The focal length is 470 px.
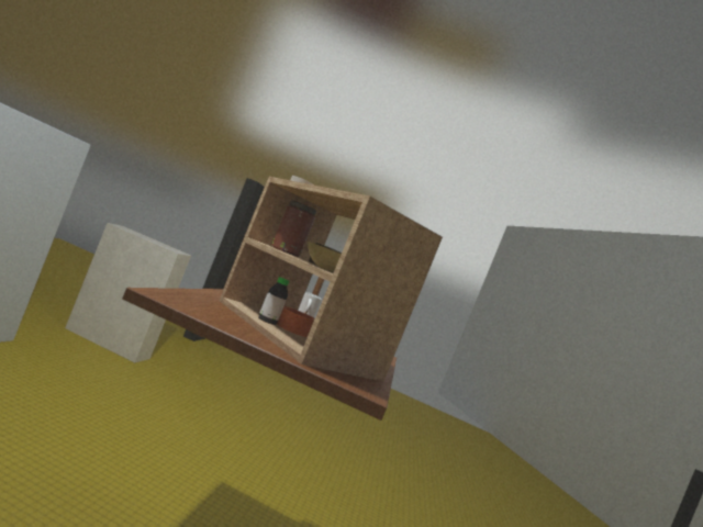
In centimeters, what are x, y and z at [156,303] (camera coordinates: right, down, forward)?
(-42.4, 8.7, 100.6)

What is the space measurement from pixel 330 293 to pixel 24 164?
2.131 m

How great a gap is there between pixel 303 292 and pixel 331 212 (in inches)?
10.39

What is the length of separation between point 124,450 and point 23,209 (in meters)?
1.364

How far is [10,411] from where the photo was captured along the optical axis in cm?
196.9

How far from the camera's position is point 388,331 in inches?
44.31

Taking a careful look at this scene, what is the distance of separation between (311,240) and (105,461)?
4.461 feet

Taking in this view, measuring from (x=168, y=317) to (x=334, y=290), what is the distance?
1.196 feet

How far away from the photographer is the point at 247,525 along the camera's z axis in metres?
1.920

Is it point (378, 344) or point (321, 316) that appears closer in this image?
point (321, 316)

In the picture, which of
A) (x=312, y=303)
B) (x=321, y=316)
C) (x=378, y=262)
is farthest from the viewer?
(x=312, y=303)

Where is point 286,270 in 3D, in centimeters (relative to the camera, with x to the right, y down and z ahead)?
(-19.7, 2.2, 141.6)

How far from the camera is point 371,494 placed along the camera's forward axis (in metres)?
2.688

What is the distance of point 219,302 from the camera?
1294 millimetres

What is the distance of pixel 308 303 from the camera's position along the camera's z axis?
157.6 centimetres

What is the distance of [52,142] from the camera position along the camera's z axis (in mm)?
2390

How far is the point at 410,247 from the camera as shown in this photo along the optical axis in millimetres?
1103

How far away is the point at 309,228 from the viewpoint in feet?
4.274

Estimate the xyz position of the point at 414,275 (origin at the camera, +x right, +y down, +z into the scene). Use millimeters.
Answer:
(149, 27, 1134)

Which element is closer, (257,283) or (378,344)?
(378,344)

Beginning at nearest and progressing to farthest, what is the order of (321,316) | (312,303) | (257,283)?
1. (321,316)
2. (257,283)
3. (312,303)

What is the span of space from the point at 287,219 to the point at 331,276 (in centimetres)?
34.1

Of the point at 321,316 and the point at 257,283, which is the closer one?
the point at 321,316
